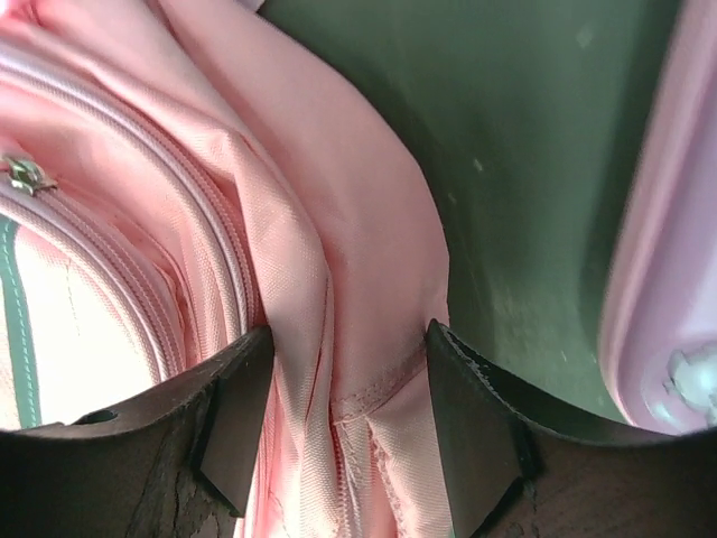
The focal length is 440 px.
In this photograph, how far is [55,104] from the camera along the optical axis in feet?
0.445

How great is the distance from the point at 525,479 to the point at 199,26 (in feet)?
0.492

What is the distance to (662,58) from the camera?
0.418 ft

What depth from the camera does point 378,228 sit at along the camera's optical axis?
0.141 m

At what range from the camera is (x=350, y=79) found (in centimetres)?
17.0

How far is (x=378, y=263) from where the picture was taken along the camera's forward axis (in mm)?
141

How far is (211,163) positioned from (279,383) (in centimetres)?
7.1

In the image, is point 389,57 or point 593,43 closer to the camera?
point 593,43

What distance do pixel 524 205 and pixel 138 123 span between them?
13.2 centimetres

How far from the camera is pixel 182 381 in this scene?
0.094 metres

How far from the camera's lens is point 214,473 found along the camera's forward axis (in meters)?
0.089

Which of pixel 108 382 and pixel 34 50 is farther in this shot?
pixel 108 382

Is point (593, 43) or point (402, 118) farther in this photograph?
point (402, 118)

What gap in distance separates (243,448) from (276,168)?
0.256 ft

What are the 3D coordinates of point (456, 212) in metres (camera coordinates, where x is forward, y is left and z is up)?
(0.170, -0.038, 0.023)

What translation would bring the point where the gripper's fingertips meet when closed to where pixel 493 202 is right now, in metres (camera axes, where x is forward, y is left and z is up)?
(0.014, -0.054, 0.046)

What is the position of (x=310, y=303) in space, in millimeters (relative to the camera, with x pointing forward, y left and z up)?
(129, 14, -9)

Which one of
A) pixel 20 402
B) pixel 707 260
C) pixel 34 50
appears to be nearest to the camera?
pixel 707 260

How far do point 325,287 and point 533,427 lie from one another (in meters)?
0.077

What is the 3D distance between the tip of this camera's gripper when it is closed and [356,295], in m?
0.017

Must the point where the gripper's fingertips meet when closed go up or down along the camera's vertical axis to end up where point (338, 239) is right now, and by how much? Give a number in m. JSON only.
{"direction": "up", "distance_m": 0.030}

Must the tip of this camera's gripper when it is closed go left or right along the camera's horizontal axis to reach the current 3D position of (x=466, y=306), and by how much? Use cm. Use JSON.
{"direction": "right", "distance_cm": 4.9}

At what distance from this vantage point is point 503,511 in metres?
0.073

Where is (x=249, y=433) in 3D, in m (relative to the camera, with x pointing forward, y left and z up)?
(0.118, 0.029, -0.043)

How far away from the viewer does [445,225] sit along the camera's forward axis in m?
0.174

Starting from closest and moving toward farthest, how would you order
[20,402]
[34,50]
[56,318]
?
[34,50], [56,318], [20,402]

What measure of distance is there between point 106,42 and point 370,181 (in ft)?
0.295
